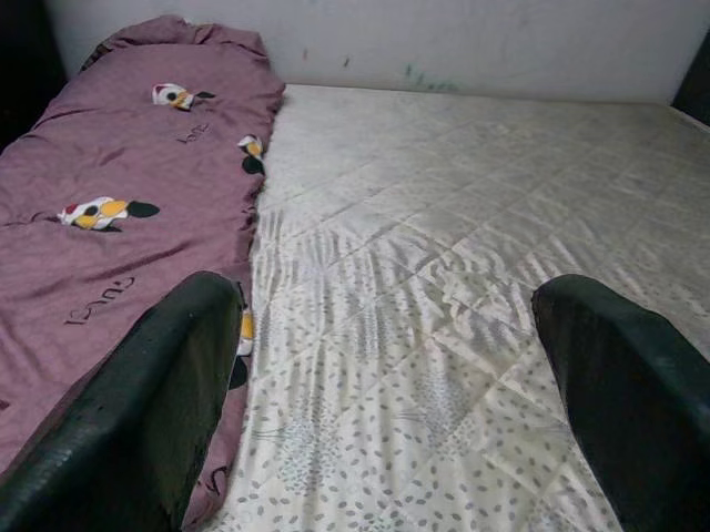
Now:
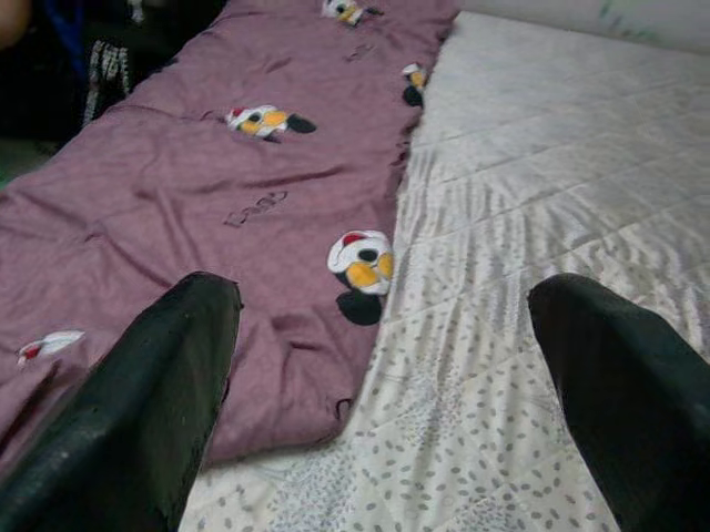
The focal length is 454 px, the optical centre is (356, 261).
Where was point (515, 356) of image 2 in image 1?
[381, 379]
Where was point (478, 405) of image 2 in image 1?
[354, 435]
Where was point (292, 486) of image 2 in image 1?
out of view
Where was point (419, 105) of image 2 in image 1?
[260, 172]
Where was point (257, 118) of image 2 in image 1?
[94, 210]
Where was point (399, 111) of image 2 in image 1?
[241, 180]
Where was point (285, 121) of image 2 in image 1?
[125, 209]
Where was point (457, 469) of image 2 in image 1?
[344, 503]
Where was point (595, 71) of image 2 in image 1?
[411, 119]
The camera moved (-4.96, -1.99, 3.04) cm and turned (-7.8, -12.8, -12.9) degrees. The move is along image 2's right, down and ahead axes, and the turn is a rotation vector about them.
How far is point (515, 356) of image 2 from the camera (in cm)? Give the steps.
Match in image 1: (381, 379)
Lens distortion: small
Corrected for the turn = (381, 379) rotated by (7.8, 12.8, 12.9) degrees = (462, 332)
Parallax in x = 462 - 515 = -53 px
Pixels from centre = 462 - 356 = 106 px
Depth = (focal length × move right - pixels from centre × move ahead) / parallax = (454 × (-4.96) - 106 × 3.04) / (-53) = (-2251.84 - 322.24) / (-53) = -2574.08 / (-53) = 48.6 cm
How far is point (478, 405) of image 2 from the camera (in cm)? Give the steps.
Match in image 1: (354, 435)
Lens distortion: small
Corrected for the turn = (354, 435) rotated by (7.8, 12.8, 12.9) degrees = (423, 376)
Parallax in x = 423 - 478 = -55 px
Pixels from centre = 423 - 356 = 67 px
Depth = (focal length × move right - pixels from centre × move ahead) / parallax = (454 × (-4.96) - 67 × 3.04) / (-55) = (-2251.84 - 203.68) / (-55) = -2455.52 / (-55) = 44.6 cm
